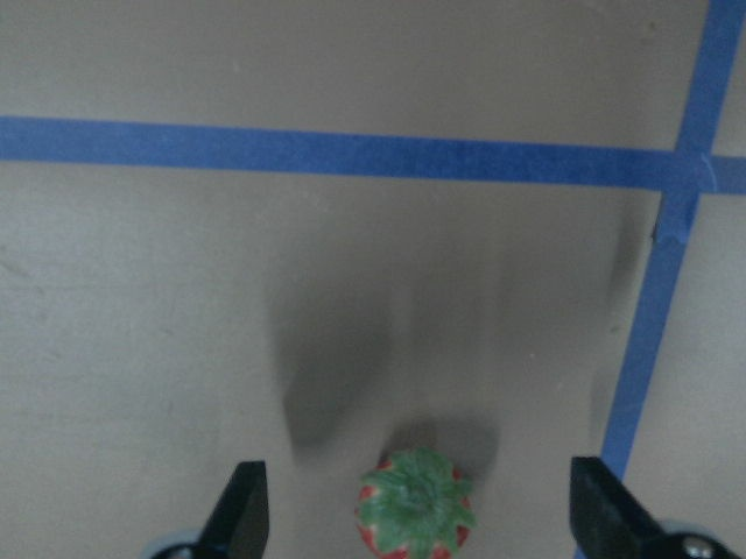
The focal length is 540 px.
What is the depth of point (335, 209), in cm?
13.7
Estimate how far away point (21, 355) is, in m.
0.143
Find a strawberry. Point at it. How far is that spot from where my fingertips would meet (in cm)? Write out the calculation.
Where the fingertips would meet: at (415, 476), depth ~ 16.0 cm
Strawberry: at (413, 512), depth ~ 14.2 cm
Forward = object depth - fingertip depth = 14.2 - 16.0 = -1.8 cm
Right of the fingertips ~ -0.2 cm
Down from the fingertips ~ 0.3 cm
Straight-line distance = sqrt(forward**2 + right**2 + down**2) = sqrt((-1.8)**2 + (-0.2)**2 + 0.3**2) = 1.8 cm
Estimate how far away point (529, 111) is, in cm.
13.2
